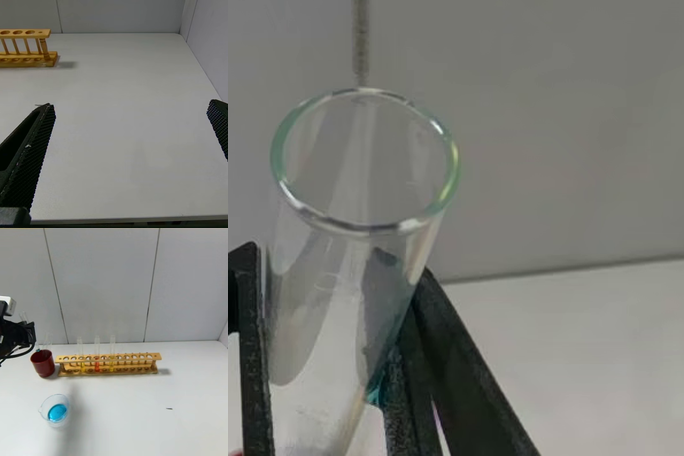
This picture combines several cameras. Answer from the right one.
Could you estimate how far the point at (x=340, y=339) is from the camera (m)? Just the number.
0.107
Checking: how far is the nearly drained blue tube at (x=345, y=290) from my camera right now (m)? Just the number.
0.099
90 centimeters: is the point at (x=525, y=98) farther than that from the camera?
No
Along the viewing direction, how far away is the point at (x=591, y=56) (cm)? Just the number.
37.1
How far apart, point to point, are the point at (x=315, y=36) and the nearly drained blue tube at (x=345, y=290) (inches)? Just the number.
9.8
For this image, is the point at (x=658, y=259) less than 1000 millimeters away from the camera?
Yes
